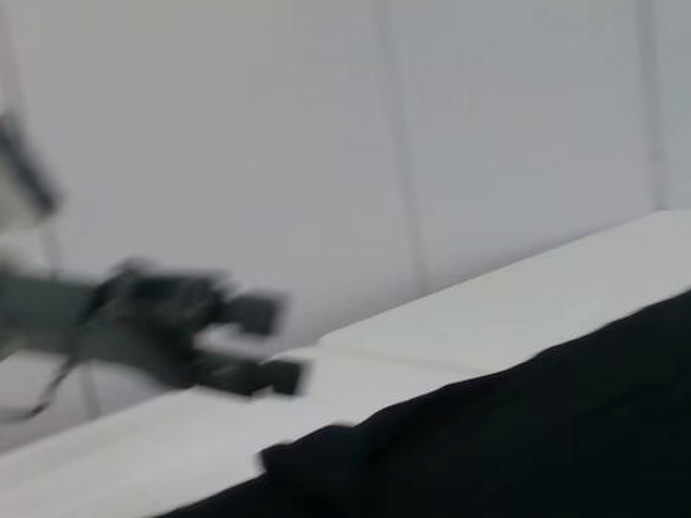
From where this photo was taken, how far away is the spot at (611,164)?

Roughly 118.3 cm

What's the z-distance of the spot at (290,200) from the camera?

Roughly 97.0 cm

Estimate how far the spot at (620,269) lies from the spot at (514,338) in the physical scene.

Roughly 23.4 cm

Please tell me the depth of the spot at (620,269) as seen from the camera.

Roughly 95.7 cm

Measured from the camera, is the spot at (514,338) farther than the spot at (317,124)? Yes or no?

No

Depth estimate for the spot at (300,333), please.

Roughly 98.6 cm

